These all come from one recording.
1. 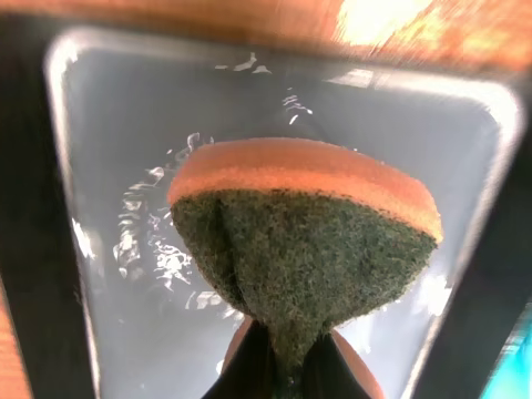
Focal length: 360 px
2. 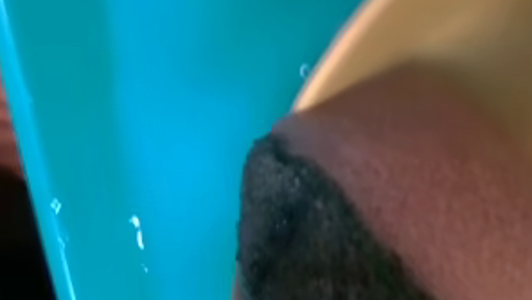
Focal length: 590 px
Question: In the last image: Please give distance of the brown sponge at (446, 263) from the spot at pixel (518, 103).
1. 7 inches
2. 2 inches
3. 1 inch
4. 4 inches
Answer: 3.

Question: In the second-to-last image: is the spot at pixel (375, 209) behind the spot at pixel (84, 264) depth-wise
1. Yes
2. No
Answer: 2.

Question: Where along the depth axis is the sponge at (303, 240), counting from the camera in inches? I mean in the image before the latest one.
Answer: 3 inches

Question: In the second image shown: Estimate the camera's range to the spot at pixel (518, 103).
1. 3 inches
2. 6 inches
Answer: 1.

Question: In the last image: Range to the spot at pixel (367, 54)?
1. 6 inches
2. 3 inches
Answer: 2.

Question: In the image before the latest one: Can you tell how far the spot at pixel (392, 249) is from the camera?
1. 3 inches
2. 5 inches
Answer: 1.

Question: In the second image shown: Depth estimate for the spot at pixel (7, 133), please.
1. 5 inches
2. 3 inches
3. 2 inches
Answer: 1.

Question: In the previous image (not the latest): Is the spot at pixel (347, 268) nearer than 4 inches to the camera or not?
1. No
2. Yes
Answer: 2.

